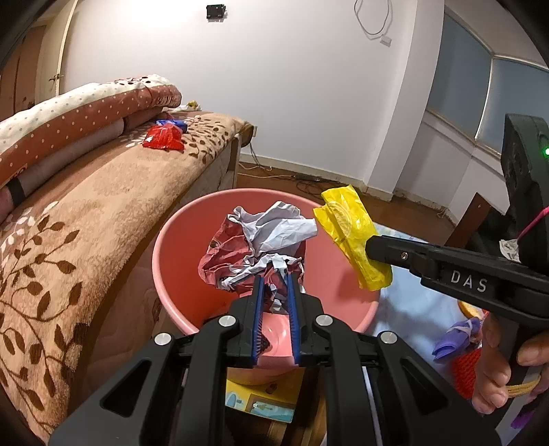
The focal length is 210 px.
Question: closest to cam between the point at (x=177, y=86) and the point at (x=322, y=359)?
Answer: Of the two, the point at (x=177, y=86) and the point at (x=322, y=359), the one nearest the camera is the point at (x=322, y=359).

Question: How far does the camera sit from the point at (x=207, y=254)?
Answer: Looking through the camera, the point at (x=207, y=254) is about 14.4 cm away.

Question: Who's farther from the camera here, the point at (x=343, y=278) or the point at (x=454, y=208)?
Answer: Depth comparison of the point at (x=343, y=278) and the point at (x=454, y=208): the farther is the point at (x=454, y=208).

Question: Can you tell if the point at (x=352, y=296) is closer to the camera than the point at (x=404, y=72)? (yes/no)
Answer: yes

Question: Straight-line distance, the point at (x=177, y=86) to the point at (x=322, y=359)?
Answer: Going straight from the point at (x=177, y=86) to the point at (x=322, y=359) covers 188.4 cm.

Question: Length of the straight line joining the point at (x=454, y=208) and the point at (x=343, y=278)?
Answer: The direct distance between the point at (x=454, y=208) and the point at (x=343, y=278) works out to 257.1 cm.

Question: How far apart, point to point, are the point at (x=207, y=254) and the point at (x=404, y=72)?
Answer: The segment joining the point at (x=207, y=254) and the point at (x=404, y=72) has a length of 177.1 cm.

